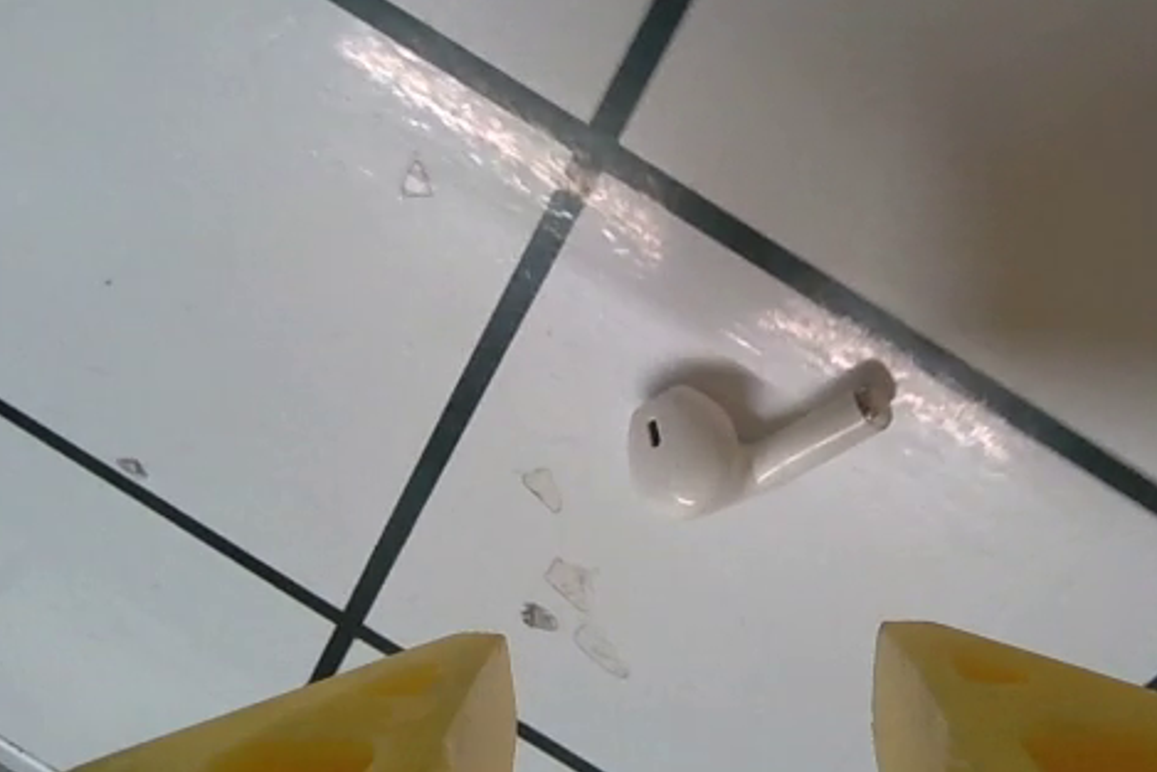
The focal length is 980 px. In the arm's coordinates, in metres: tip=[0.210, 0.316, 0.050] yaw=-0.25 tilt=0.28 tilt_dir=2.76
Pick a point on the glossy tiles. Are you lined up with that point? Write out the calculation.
Glossy tiles: pixel (1064, 13)
Going straight down, the gripper lands at: (767, 459)
Error right in the image ≈ 0.029 m
Error up in the image ≈ 0.057 m
Image right, in the arm's axes = (cos(yaw), sin(yaw)) = (cos(-0.25), sin(-0.25)) = (0.969, -0.247)
Image up, in the arm's axes = (-sin(yaw), cos(yaw)) = (0.247, 0.969)
Move = error right * image right + error up * image up = 0.029 * (0.969, -0.247) + 0.057 * (0.247, 0.969) = (0.042, 0.048) m
Goal = tip + move = (0.210, 0.316) + (0.042, 0.048) = (0.252, 0.364) m
Length of the move = sqrt(0.042^2 + 0.048^2) = 0.064 m
Lined up (within 0.02 m)? 0.064 >= 0.02, so no
